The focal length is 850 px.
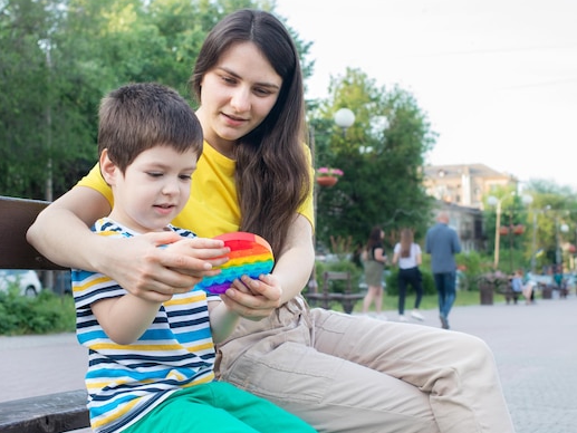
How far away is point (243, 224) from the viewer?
2482 mm

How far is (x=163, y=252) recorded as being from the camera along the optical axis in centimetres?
169

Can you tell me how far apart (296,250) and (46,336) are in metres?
10.9

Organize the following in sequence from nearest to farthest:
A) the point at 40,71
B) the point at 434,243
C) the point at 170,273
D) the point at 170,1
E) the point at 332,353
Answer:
the point at 170,273
the point at 332,353
the point at 434,243
the point at 40,71
the point at 170,1

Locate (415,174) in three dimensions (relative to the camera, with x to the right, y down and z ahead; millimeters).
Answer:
(6592, -2168, 44063)

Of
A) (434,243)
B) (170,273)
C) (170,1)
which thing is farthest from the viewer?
(170,1)

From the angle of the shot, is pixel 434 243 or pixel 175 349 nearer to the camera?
pixel 175 349

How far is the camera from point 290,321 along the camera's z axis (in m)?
2.43

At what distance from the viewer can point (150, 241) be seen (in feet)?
5.75

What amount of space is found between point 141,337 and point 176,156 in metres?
0.42

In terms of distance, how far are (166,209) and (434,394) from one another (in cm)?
85

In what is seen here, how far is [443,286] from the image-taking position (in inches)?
552

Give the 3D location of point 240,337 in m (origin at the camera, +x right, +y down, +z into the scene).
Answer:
(-0.13, 0.34, 2.35)

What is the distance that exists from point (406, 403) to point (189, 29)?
3405cm

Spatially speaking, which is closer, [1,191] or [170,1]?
[1,191]

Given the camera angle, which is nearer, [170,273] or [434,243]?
[170,273]

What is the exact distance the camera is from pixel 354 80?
46.3m

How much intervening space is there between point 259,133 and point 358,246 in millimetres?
39531

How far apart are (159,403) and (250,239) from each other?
1.36ft

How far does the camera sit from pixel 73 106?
24.5 metres

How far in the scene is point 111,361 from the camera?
6.30 ft

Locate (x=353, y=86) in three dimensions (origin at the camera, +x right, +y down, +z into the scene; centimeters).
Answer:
(350, -704, 4604)

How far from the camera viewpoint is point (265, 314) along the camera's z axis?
2027 mm
